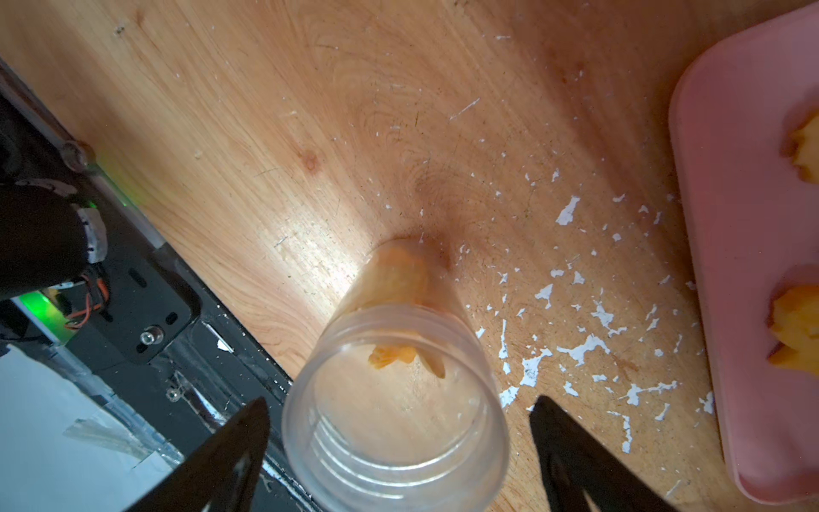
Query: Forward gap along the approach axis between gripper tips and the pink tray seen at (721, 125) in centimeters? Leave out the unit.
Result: 12.6
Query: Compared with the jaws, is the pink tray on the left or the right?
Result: right
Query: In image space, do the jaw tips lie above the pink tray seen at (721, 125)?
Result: no
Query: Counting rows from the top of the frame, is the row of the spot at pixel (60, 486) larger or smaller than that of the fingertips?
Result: larger
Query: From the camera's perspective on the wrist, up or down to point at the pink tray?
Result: up
